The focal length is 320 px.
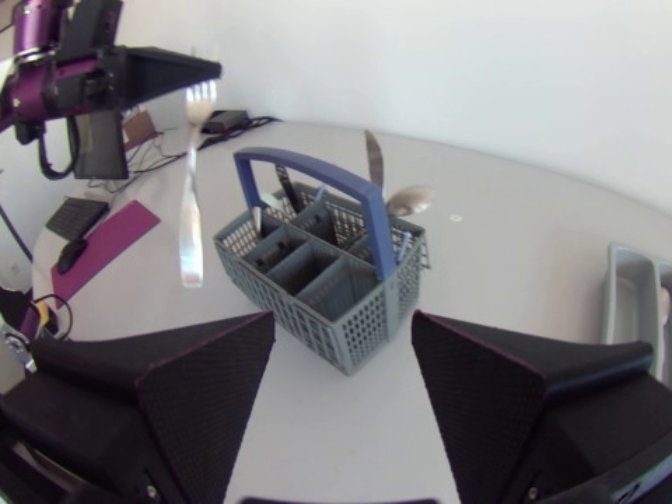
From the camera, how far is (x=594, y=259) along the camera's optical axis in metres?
0.382

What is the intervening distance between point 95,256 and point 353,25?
2.859 ft

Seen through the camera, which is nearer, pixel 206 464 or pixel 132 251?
pixel 206 464

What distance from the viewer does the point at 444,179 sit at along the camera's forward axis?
60.6cm

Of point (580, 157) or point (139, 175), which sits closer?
point (580, 157)

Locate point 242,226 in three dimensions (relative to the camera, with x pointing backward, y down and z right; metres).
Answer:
(-0.417, -0.034, -0.126)

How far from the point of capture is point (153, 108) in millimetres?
1756

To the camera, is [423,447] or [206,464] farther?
[423,447]

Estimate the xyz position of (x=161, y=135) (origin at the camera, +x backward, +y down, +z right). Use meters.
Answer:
(-1.337, -0.568, -0.873)

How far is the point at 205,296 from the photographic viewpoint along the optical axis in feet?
1.570

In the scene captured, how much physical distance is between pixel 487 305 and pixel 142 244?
2.266ft

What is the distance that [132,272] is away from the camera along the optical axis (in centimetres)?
56.0

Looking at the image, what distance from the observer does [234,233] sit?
415mm

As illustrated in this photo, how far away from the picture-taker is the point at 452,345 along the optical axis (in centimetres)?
8.1

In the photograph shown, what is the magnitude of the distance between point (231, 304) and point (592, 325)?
1.684 feet

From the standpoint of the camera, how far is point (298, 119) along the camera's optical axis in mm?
1005

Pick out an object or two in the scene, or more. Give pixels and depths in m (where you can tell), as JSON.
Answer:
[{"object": "basket", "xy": [331, 303], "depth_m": 0.335}, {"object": "fork", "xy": [192, 196]}, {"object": "organizer", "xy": [622, 286]}]

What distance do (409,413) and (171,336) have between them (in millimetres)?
300
